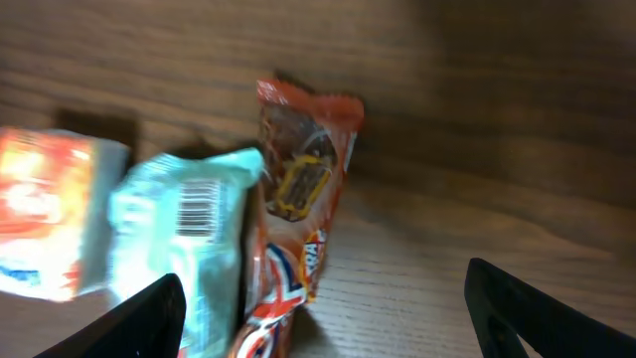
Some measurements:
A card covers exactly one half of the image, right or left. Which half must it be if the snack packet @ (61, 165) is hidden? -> Left
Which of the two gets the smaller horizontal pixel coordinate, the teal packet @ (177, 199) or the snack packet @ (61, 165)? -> The snack packet
